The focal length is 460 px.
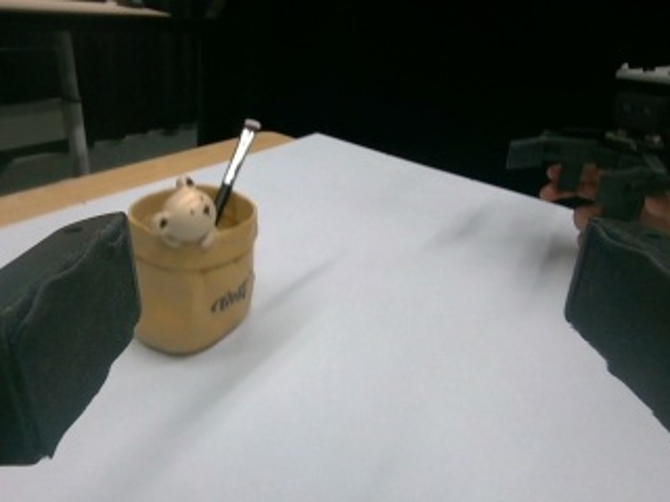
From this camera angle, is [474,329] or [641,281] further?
[474,329]

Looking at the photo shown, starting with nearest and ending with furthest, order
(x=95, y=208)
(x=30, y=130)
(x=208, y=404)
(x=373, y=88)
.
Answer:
1. (x=208, y=404)
2. (x=95, y=208)
3. (x=373, y=88)
4. (x=30, y=130)

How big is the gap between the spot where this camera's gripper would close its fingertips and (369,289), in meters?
0.26

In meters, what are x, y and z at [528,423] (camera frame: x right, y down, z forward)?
(0.111, 0.099, 0.264)

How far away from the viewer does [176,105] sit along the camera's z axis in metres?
2.60

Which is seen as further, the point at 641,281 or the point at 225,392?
the point at 225,392

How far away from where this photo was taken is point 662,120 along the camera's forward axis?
0.37 m

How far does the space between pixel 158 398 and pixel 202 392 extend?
23 millimetres

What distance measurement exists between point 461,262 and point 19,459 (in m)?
0.40

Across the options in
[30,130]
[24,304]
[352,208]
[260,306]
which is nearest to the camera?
[24,304]

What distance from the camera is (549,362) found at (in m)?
0.31

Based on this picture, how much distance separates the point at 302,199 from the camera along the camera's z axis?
19.49 inches

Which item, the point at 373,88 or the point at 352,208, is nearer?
the point at 352,208

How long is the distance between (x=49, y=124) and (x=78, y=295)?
6.216 feet

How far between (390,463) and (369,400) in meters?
0.04

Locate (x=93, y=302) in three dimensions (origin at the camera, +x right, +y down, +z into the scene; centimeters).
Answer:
(-4.0, 0.8, 7.4)

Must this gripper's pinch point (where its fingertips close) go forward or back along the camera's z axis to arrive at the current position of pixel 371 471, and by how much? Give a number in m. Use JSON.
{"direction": "forward", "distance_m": 0.113}

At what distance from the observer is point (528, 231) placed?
504 millimetres

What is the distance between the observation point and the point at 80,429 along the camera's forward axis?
0.21m

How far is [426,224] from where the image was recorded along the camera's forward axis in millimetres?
483

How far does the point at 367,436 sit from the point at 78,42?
7.713ft

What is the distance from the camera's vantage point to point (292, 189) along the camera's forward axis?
51.4 cm

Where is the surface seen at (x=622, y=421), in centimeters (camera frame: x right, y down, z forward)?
(17.2, 10.2, 27.6)

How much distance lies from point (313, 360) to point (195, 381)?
0.07 meters

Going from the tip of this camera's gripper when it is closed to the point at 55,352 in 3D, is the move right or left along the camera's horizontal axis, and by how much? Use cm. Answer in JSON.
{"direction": "left", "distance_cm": 4.2}

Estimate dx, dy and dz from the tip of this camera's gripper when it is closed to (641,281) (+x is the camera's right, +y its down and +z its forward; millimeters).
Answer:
(49, 10, -33)

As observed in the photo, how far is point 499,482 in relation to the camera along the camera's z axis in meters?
0.23
